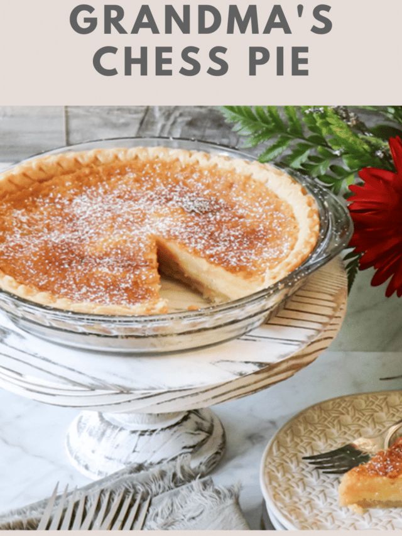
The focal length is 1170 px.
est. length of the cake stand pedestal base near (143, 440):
120 mm.
